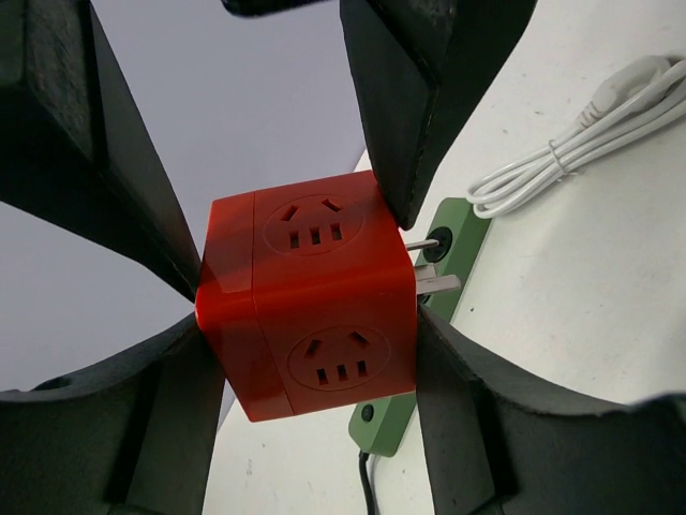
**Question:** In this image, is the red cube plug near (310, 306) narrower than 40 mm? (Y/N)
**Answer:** N

